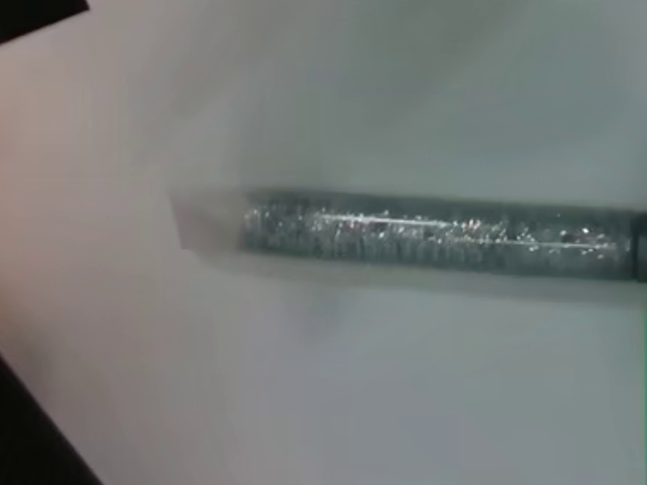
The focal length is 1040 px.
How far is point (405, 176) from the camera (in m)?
0.220
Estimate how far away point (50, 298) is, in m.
0.241
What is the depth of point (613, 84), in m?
0.210
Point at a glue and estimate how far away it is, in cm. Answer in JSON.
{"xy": [494, 238], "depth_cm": 20.4}
